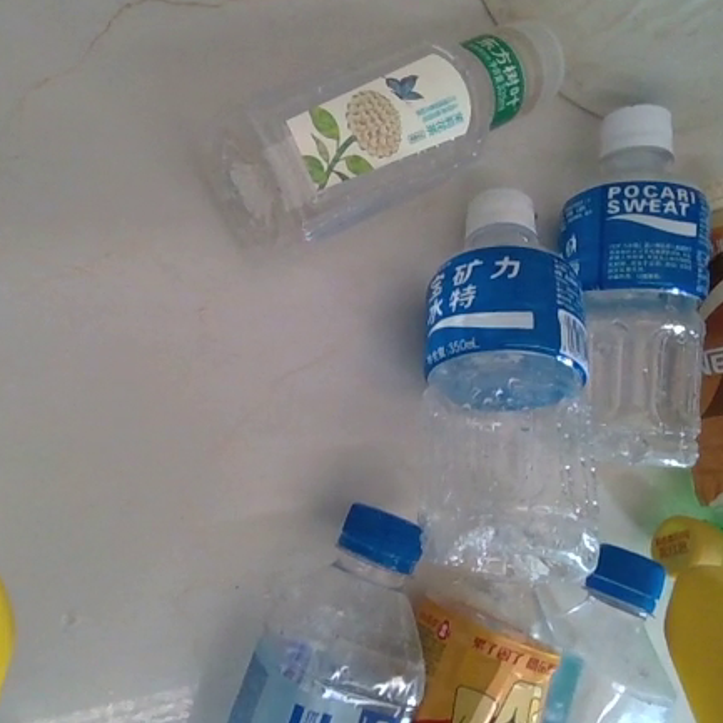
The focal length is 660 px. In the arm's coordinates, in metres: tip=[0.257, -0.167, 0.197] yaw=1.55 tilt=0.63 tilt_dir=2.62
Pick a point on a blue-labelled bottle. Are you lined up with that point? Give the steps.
Blue-labelled bottle: at (635, 237)
Where the gripper would land if it went straight down: (187, 486)
Gap right in the picture: about 0.176 m
Gap up in the picture: about 0.100 m
Picture right, in the arm's axes = (cos(yaw), sin(yaw)) = (cos(1.55), sin(1.55)) = (0.021, 1.000)
Picture up, in the arm's axes = (-sin(yaw), cos(yaw)) = (-1.000, 0.021)
Move = gap right * picture right + gap up * picture up = 0.176 * (0.021, 1.000) + 0.100 * (-1.000, 0.021) = (-0.096, 0.178) m
Goal = tip + move = (0.257, -0.167) + (-0.096, 0.178) = (0.161, 0.011) m
Length of the move = sqrt((-0.096)^2 + 0.178^2) = 0.202 m
Lined up (within 0.02 m)? 0.202 >= 0.02, so no
